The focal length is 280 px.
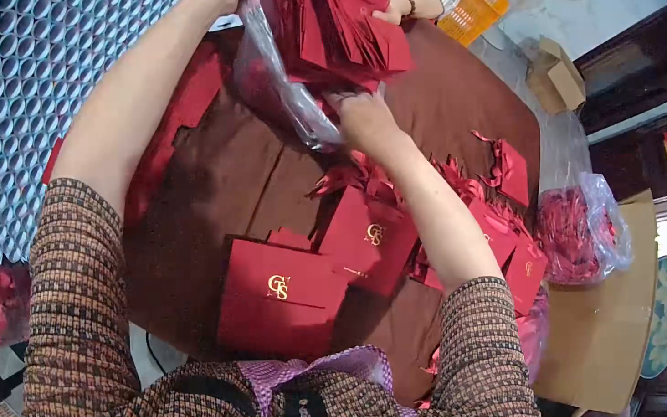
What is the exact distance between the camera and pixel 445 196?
12.30 inches

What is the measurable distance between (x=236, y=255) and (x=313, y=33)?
0.29 meters

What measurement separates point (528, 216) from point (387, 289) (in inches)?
19.26

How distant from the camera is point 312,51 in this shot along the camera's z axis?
0.888 feet

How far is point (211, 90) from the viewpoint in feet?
1.44

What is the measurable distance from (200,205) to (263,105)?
0.18 m

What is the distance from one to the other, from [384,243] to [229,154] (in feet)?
0.95

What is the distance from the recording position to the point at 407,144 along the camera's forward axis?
324 mm

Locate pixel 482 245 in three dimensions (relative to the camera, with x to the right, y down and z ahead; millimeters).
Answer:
(180, 43, 302)

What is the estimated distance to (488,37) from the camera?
156.8cm

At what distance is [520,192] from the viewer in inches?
23.67

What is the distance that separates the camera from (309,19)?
0.27 metres

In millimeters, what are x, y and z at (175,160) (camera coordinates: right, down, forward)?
(-254, -79, 399)

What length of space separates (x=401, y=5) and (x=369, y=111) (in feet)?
0.77

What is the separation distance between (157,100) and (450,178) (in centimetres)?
52.1

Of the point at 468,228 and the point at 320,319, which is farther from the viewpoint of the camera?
the point at 320,319

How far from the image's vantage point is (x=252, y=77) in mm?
349

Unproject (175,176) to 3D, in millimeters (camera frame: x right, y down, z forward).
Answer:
(-251, -53, 397)

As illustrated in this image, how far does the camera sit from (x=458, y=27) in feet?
4.54
